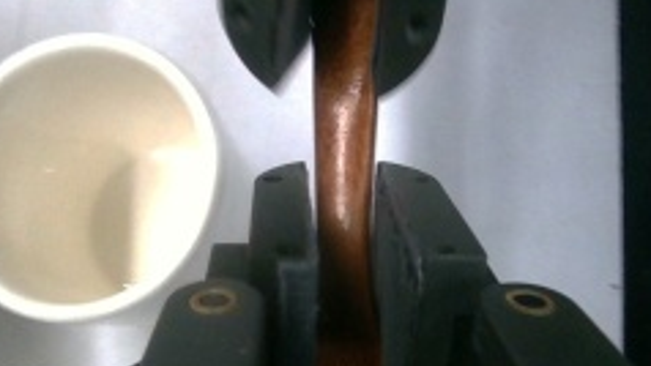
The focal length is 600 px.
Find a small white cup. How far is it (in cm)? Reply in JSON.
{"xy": [77, 167], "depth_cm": 16.8}
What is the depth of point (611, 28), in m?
0.188
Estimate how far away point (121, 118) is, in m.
0.162
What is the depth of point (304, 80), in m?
0.196
